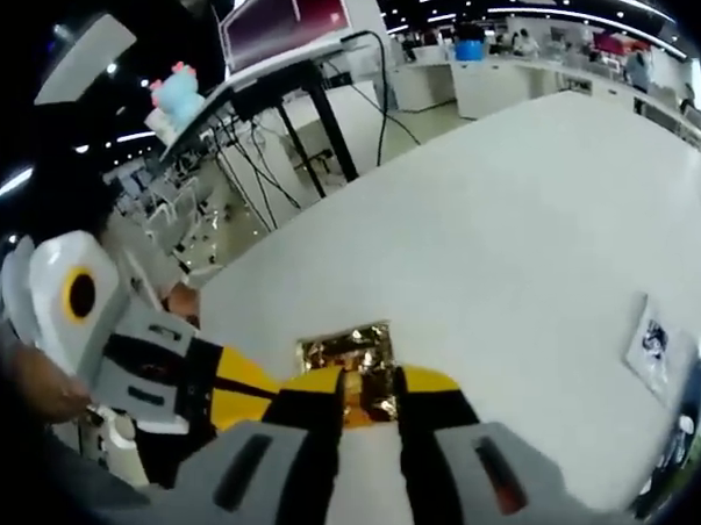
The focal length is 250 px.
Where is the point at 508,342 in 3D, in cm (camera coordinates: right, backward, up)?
(8.7, -10.9, -4.5)

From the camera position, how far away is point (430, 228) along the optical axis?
0.629 ft

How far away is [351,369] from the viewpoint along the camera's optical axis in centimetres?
13.1

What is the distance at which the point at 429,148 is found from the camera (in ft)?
0.985

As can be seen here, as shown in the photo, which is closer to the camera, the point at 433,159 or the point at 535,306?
the point at 535,306

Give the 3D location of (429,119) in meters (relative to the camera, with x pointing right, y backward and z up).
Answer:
(0.979, -2.598, 1.836)

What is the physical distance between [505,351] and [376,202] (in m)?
0.186

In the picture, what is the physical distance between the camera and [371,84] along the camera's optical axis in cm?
148.0

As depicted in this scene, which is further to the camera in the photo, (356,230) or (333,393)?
(356,230)

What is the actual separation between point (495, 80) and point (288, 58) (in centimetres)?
260.9

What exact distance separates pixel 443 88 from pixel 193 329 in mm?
3940

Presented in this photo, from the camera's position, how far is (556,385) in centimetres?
8.0

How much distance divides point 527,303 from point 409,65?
3.623 meters

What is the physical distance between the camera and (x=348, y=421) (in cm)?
11.2

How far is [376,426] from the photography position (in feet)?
0.347

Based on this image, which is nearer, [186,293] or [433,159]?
[433,159]

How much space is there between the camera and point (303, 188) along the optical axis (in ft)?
5.604

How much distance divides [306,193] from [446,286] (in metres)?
1.721

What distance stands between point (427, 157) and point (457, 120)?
9.263 ft

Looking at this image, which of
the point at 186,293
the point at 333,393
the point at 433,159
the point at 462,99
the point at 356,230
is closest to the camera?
the point at 333,393

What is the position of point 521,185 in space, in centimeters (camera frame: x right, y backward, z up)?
(16.7, -18.8, 7.7)

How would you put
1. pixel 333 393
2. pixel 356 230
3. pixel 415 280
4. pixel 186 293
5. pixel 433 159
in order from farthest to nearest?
pixel 186 293 > pixel 433 159 > pixel 356 230 > pixel 415 280 > pixel 333 393

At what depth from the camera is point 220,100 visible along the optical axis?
174 mm
